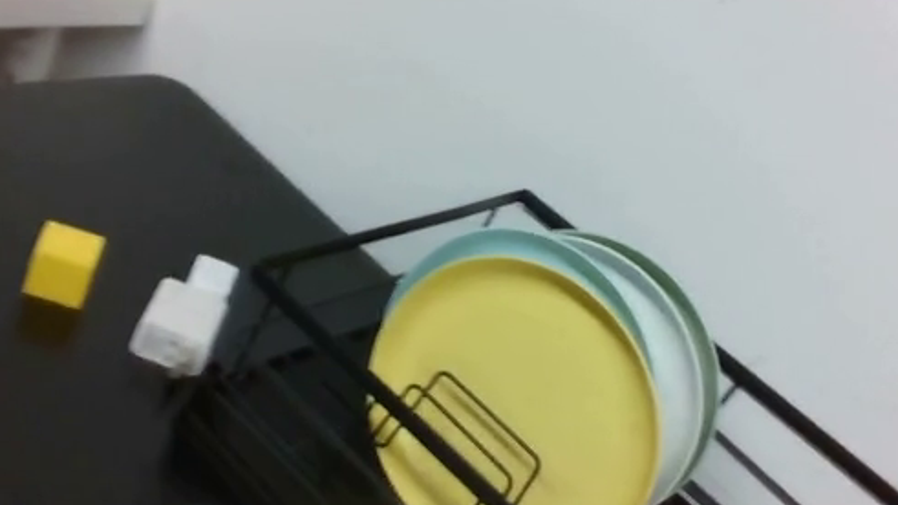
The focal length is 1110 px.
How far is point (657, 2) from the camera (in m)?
0.767
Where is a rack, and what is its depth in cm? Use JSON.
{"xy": [308, 436], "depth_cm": 69.0}
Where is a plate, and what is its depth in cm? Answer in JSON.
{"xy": [502, 350], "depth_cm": 67.6}
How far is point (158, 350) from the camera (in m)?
0.700
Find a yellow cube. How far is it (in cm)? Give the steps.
Pixel: (63, 262)
Opposite edges: (51, 300), (74, 229)
Apparent size = sqrt((74 - 51)**2 + (300 - 229)**2) = 75 px
Physical size ~ 4.7 cm
Depth = focal length * physical size / apparent size = 1110 * 4.7 / 75 = 69.6 cm
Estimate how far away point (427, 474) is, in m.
0.681
